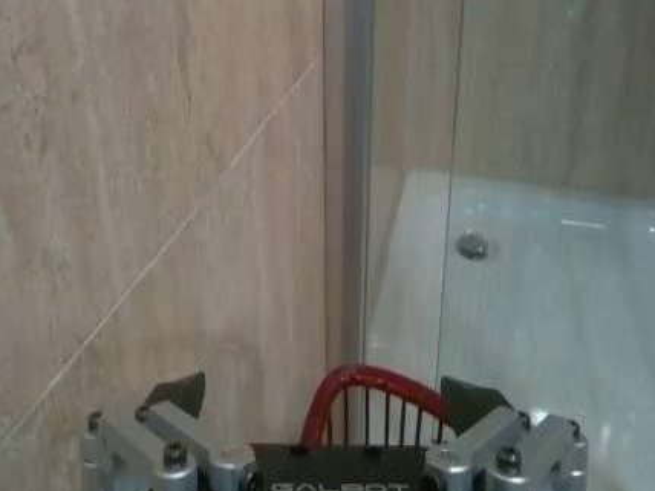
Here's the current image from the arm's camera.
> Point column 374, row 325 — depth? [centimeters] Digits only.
60.4
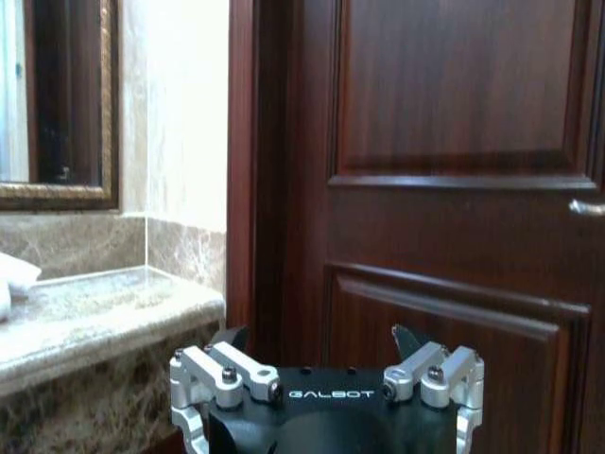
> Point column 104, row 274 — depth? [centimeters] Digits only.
82.8
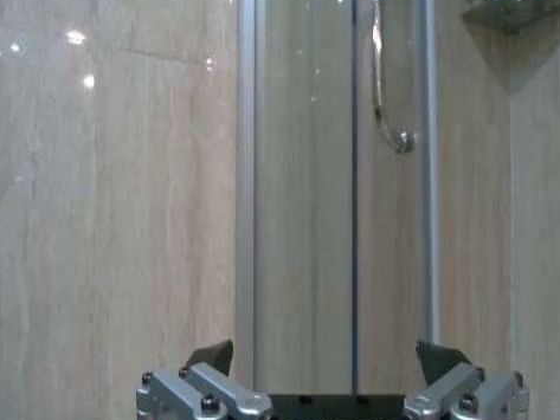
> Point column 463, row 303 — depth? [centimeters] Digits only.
106.2
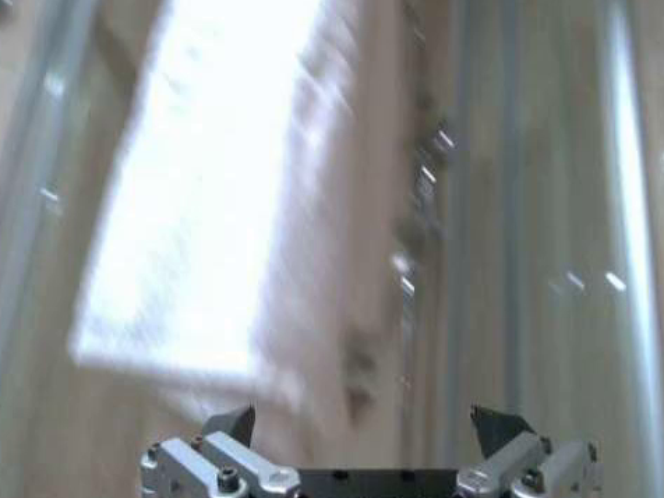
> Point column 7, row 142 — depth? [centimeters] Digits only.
62.3
